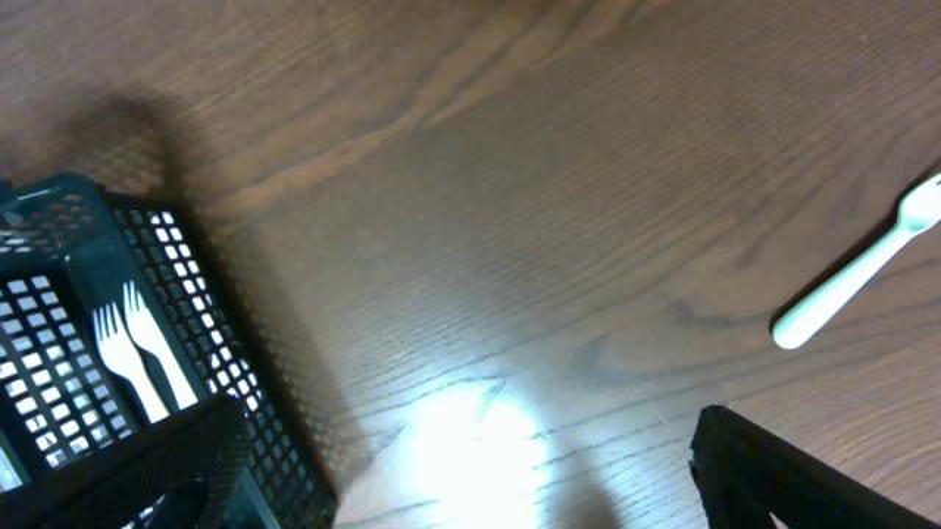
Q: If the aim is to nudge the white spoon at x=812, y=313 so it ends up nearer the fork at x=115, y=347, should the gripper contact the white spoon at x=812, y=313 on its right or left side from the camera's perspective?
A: Right
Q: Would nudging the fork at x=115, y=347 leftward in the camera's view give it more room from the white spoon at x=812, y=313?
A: Yes
